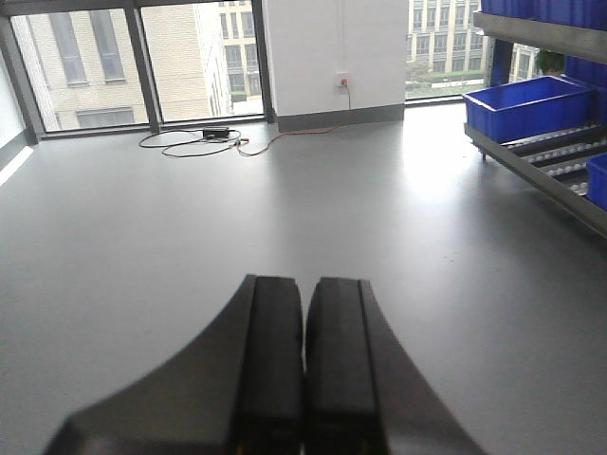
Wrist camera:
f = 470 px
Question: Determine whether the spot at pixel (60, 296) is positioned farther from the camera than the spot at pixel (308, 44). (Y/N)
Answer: N

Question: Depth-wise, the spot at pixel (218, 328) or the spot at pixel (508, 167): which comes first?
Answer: The spot at pixel (218, 328)

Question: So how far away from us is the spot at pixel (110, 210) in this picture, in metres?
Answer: 2.41 m

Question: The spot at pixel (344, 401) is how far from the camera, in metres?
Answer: 0.09 m

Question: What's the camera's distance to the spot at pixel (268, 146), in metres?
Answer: 3.14 m

